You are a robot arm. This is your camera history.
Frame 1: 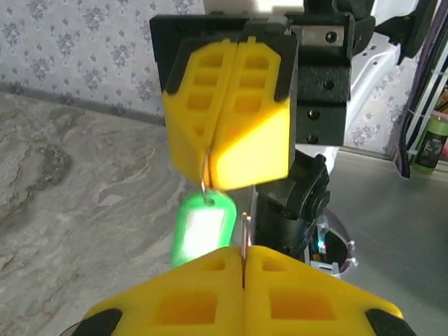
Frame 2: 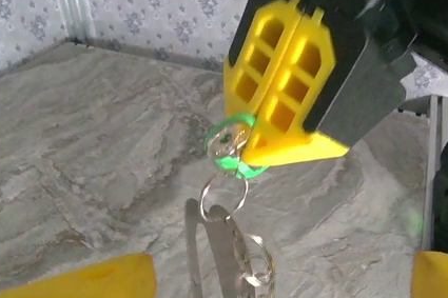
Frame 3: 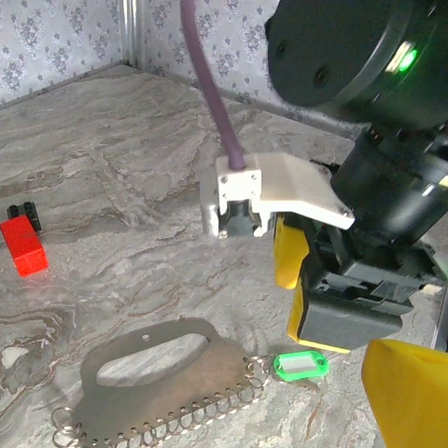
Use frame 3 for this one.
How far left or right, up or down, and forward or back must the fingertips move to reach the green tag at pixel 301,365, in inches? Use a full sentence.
Relative to the jaws and in their own frame, the green tag at pixel 301,365 is 4.2 inches to the right, 6.8 inches down and 6.4 inches forward.
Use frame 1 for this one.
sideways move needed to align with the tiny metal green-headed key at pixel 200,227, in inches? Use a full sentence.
With respect to the gripper tips, the lateral displacement of the tiny metal green-headed key at pixel 200,227 is 0.6 inches to the left.
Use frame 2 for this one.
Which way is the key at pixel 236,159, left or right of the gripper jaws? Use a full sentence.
For alignment with the key at pixel 236,159, the direction of travel is left.
